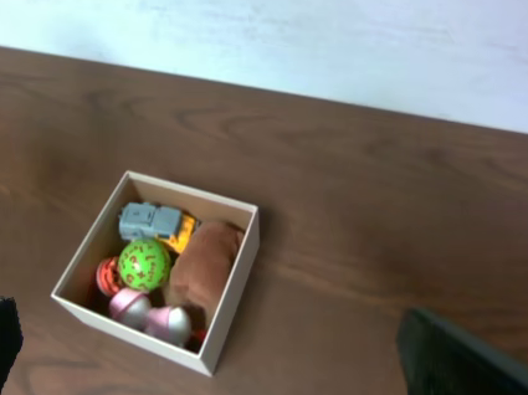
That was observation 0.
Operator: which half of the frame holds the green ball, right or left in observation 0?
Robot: Left.
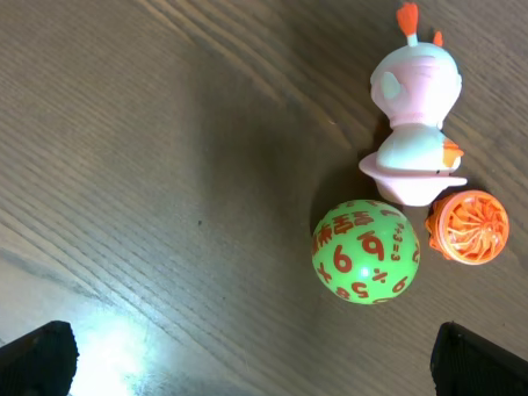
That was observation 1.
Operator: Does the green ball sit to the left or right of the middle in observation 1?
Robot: Right.
